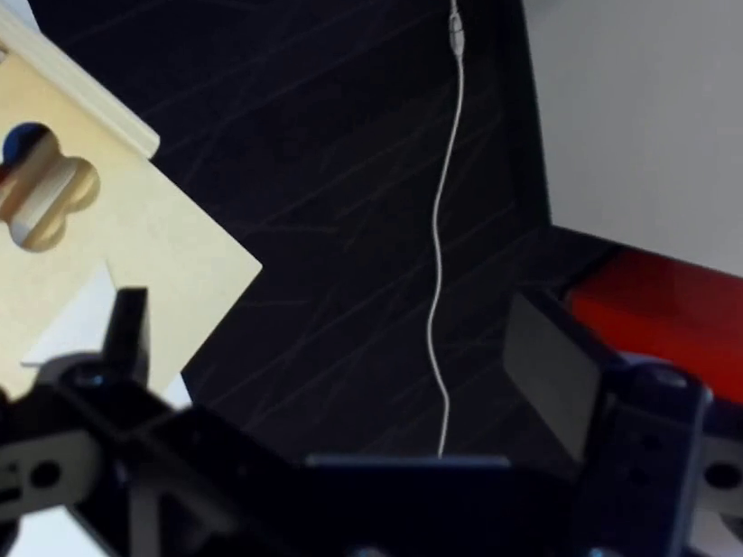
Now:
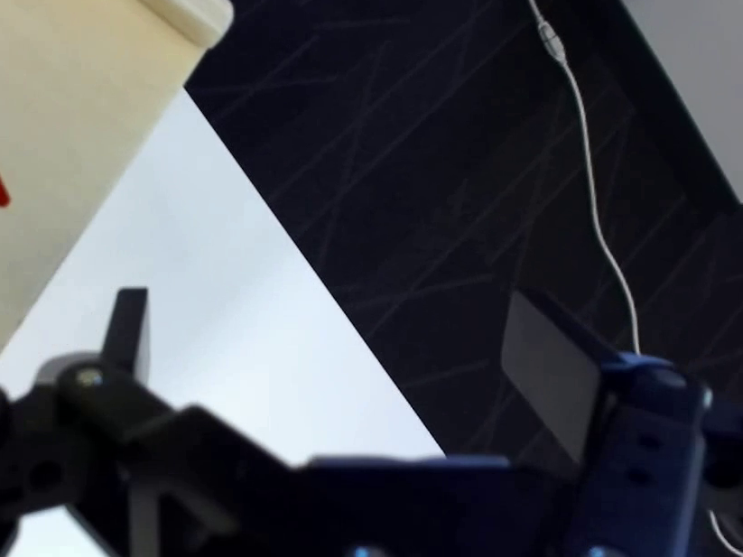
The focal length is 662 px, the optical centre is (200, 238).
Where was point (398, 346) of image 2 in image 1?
hidden
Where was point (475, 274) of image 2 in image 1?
[321, 224]
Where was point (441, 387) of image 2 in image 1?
[262, 312]
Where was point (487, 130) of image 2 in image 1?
[373, 99]
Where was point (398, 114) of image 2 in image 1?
[301, 60]
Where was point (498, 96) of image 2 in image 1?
[394, 70]
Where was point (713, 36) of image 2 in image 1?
[580, 77]
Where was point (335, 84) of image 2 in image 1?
[252, 14]
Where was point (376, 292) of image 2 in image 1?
[231, 217]
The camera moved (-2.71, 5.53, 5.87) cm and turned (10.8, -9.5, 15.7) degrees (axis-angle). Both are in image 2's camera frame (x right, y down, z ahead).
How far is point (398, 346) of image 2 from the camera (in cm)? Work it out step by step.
Match in image 1: hidden, so can't triangulate
Depth ~ 117.3 cm
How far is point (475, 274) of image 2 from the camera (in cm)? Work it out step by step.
Match in image 1: (321, 224)
Lens distortion: small
With the camera's turn undone = (321, 224) rotated by (-10.8, 9.5, -15.7) degrees = (448, 301)
Shift in x = 448 - 475 = -27 px
Pixels from centre = 448 - 200 = 248 px
Depth = (focal length * move right - pixels from centre * move ahead) / shift = (662 * (-2.71) - 248 * 5.87) / (-27) = (-1794.02 - 1455.76) / (-27) = -3249.78 / (-27) = 120.4 cm
